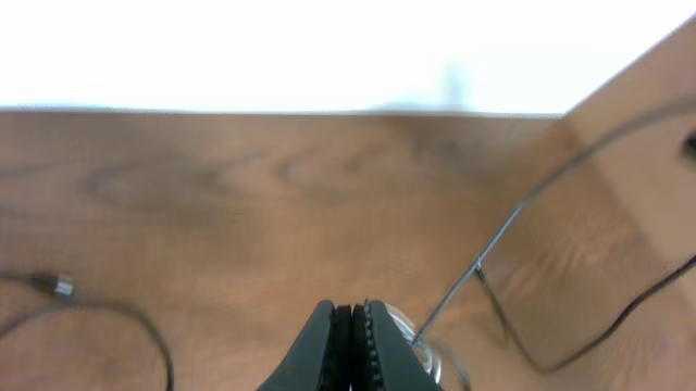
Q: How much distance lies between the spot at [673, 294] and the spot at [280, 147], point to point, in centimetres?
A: approximately 85.4 centimetres
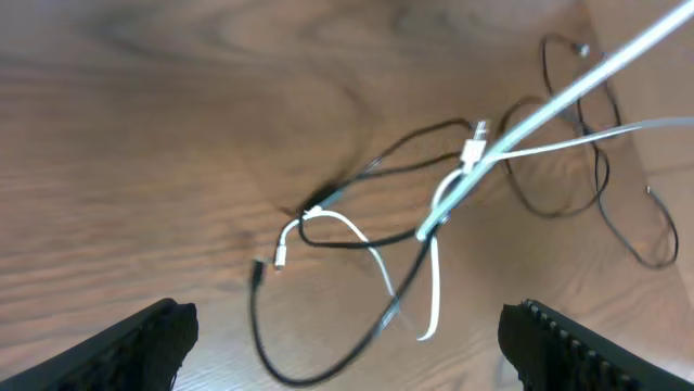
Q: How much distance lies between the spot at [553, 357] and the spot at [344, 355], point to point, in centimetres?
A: approximately 29.3 centimetres
